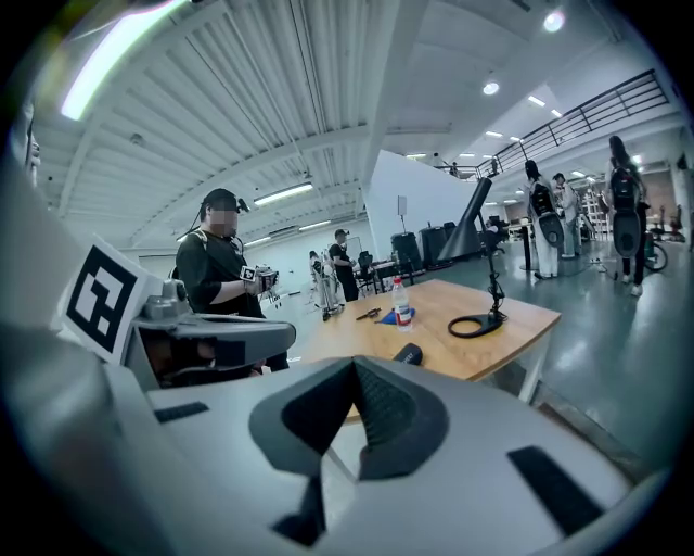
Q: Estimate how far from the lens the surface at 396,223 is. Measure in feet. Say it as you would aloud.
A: twelve feet
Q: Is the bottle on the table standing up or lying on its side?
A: Standing upright
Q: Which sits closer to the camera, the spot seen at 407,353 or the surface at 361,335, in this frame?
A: the spot seen at 407,353
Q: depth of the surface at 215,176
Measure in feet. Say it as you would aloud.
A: six feet
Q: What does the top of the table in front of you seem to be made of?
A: The tabletop seems to be made of wood.
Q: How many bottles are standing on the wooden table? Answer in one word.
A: One
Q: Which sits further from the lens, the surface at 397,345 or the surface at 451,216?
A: the surface at 451,216
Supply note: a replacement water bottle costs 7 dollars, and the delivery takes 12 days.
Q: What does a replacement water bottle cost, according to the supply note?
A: A replacement water bottle costs 7 dollars.
